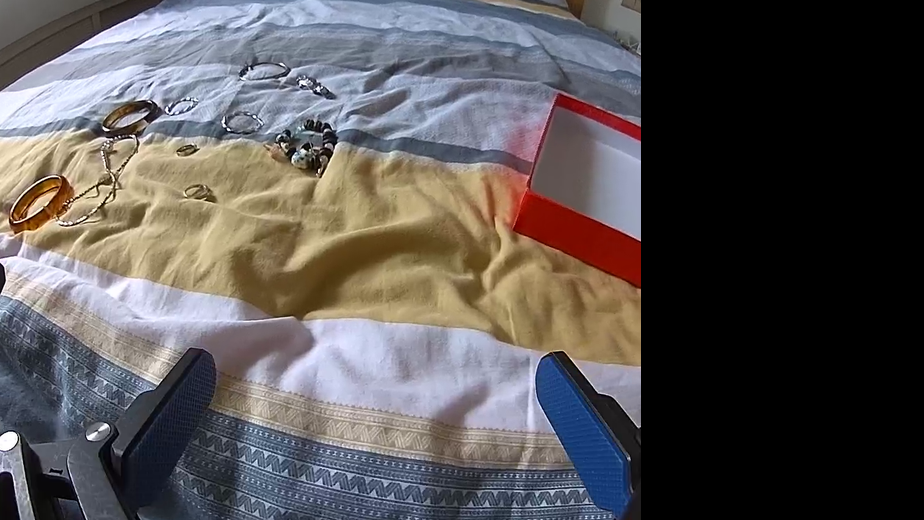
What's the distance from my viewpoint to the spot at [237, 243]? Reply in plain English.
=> The spot at [237, 243] is at a depth of 22.6 centimeters.
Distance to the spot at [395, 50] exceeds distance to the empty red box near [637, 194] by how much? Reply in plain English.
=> The depth of the spot at [395, 50] exceeds that of the empty red box near [637, 194] by 24.8 centimeters.
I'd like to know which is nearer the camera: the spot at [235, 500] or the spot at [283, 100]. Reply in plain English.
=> Between the spot at [283, 100] and the spot at [235, 500], the nearer to the camera turns out to be the spot at [235, 500].
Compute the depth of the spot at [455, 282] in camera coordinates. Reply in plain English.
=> Relative to the camera, the spot at [455, 282] sits at a depth of 21.2 centimeters.
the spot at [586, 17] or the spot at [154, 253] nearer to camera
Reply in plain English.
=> Comparing the spot at [586, 17] with the spot at [154, 253], the nearer to the camera is the spot at [154, 253].
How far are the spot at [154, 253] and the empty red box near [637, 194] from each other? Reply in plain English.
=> The empty red box near [637, 194] lies at a distance from the spot at [154, 253] of about 41.1 centimeters.
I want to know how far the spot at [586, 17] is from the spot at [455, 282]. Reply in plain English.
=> The real-world distance between the spot at [586, 17] and the spot at [455, 282] is approximately 204.1 centimeters.
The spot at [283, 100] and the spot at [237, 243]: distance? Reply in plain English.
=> The direct distance between the spot at [283, 100] and the spot at [237, 243] works out to 23.5 centimeters.
